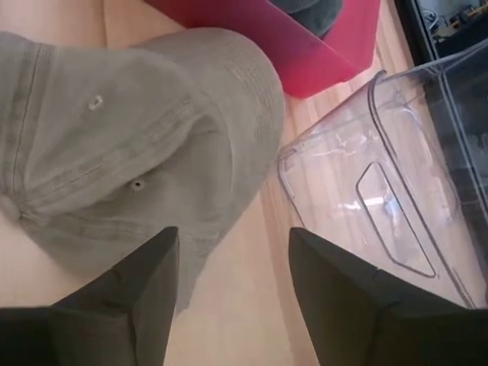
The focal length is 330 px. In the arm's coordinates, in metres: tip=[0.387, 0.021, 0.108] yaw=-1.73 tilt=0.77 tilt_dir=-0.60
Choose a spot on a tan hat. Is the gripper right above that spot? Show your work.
Tan hat: at (123, 137)
Going straight down, the gripper lands at: (151, 266)
Error right in the image ≈ -0.035 m
Error up in the image ≈ 0.053 m
Image right, in the arm's axes = (cos(yaw), sin(yaw)) = (cos(-1.73), sin(-1.73)) = (-0.159, -0.987)
Image up, in the arm's axes = (-sin(yaw), cos(yaw)) = (0.987, -0.159)
Move = error right * image right + error up * image up = -0.035 * (-0.159, -0.987) + 0.053 * (0.987, -0.159) = (0.058, 0.026) m
New position = tip + move = (0.387, 0.021) + (0.058, 0.026) = (0.445, 0.047) m
Distance to move = sqrt(0.058^2 + 0.026^2) = 0.064 m
Lined up (within 0.02 m)? 0.064 >= 0.02, so no
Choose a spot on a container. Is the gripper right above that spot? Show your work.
Container: at (453, 209)
Going straight down, the gripper lands at: (151, 266)
Error right in the image ≈ 0.348 m
Error up in the image ≈ 0.075 m
Image right, in the arm's axes = (cos(yaw), sin(yaw)) = (cos(-1.73), sin(-1.73)) = (-0.159, -0.987)
Image up, in the arm's axes = (-sin(yaw), cos(yaw)) = (0.987, -0.159)
Move = error right * image right + error up * image up = 0.348 * (-0.159, -0.987) + 0.075 * (0.987, -0.159) = (0.019, -0.355) m
New position = tip + move = (0.387, 0.021) + (0.019, -0.355) = (0.406, -0.334) m
Distance to move = sqrt(0.019^2 + (-0.355)^2) = 0.356 m
Lined up (within 0.02 m)? 0.356 >= 0.02, so no
